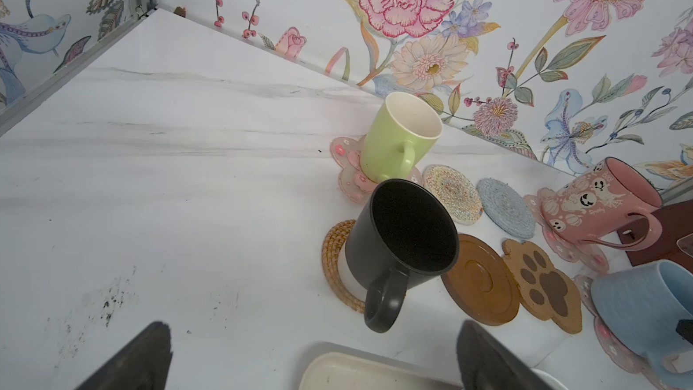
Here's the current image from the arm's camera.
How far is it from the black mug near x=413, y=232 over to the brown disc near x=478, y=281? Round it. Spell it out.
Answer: Fifteen centimetres.
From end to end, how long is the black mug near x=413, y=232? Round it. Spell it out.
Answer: Eleven centimetres.
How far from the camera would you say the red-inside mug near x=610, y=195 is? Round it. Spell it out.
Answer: Forty-three centimetres.
